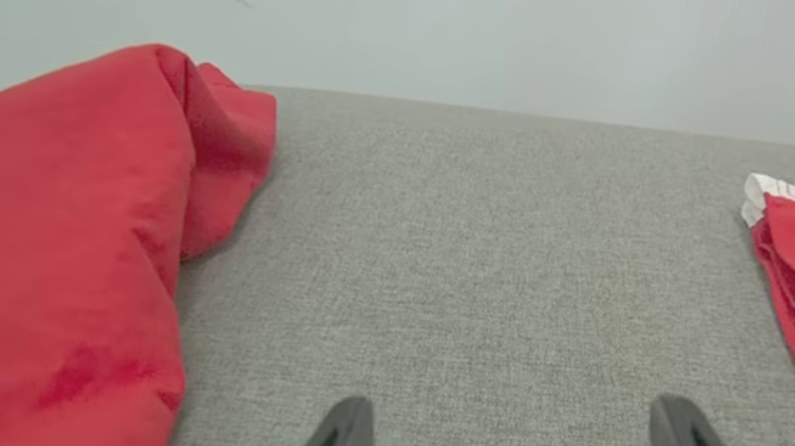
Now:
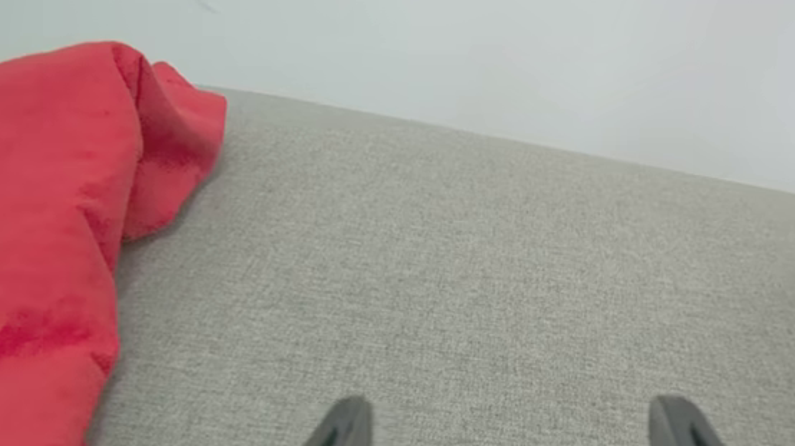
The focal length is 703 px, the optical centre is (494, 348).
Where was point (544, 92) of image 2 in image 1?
[597, 65]
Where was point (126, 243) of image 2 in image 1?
[185, 262]
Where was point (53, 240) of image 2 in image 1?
[108, 268]
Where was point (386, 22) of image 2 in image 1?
[428, 3]
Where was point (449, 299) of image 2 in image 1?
[531, 302]
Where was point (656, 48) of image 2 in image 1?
[716, 9]
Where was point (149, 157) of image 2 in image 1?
[202, 166]
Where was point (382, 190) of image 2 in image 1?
[444, 184]
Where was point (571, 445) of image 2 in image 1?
out of view
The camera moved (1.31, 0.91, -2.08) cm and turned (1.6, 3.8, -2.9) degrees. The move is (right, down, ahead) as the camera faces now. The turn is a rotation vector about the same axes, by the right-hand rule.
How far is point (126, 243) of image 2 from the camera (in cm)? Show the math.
Same point in image 1: (185, 262)
Lens distortion: small
With the camera's turn undone = (185, 262) rotated by (-1.6, -3.8, 2.9) degrees = (133, 262)
Disparity in y = 262 - 243 = 19 px
Pixels from centre = 262 - 348 = -86 px
Depth = (focal length × move down - pixels from centre × move ahead) / disparity = (703 × 0.91 - (-86) × (-2.08)) / 19 = (639.73 - 178.88) / 19 = 460.85 / 19 = 24.3 cm
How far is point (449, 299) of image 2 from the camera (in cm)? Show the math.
Same point in image 1: (531, 302)
Lens distortion: small
With the camera's turn undone = (531, 302) rotated by (-1.6, -3.8, 2.9) degrees = (486, 322)
Disparity in x = 486 - 449 = 37 px
Pixels from centre = 486 - 494 = -8 px
Depth = (focal length × move right - pixels from centre × move ahead) / disparity = (703 × 1.31 - (-8) × (-2.08)) / 37 = (920.93 - 16.64) / 37 = 904.29 / 37 = 24.4 cm
